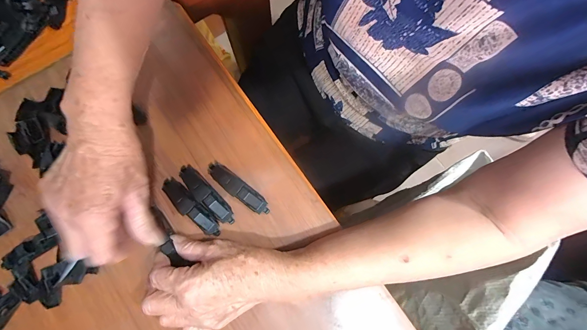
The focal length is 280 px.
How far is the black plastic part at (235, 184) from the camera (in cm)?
31.5
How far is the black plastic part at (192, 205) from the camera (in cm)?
30.9
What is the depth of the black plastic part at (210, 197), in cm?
31.3
